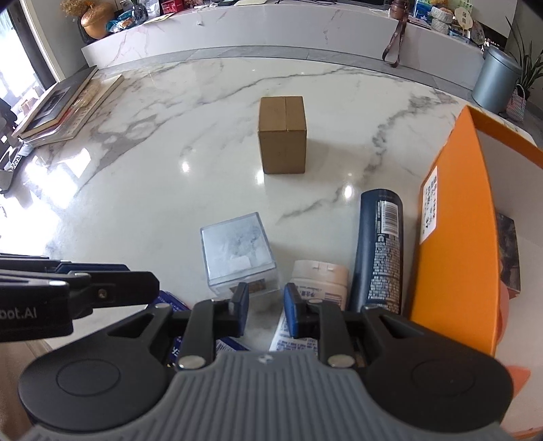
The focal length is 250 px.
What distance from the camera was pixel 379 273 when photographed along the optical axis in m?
0.170

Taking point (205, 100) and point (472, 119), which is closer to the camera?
point (472, 119)

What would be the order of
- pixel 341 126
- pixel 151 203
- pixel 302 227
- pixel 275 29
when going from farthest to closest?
1. pixel 275 29
2. pixel 341 126
3. pixel 151 203
4. pixel 302 227

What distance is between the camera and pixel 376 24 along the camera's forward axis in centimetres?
102.3

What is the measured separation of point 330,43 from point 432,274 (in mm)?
1623

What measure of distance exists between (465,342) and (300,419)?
0.304ft

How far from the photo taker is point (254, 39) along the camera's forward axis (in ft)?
4.345

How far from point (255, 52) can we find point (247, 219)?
157.6cm

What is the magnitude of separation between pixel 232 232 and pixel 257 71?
0.355 metres

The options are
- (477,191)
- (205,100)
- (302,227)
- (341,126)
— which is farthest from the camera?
(205,100)

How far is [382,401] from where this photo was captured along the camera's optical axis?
0.135 feet

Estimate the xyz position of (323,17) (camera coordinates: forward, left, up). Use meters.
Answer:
(1.085, -0.331, 1.244)

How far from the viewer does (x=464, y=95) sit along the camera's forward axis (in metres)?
1.050

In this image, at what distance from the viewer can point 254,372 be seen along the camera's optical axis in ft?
0.169

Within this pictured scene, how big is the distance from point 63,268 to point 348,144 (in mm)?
299

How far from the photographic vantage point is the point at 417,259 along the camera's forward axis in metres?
0.188

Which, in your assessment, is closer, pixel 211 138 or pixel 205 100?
pixel 211 138

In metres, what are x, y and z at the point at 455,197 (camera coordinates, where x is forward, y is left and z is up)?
(0.138, -0.129, 0.021)

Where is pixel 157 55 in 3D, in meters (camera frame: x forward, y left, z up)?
(1.517, 0.855, 1.354)

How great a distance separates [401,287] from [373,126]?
217 millimetres

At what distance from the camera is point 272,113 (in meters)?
0.222

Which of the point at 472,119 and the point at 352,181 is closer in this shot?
the point at 472,119

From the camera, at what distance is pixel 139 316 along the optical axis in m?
0.078
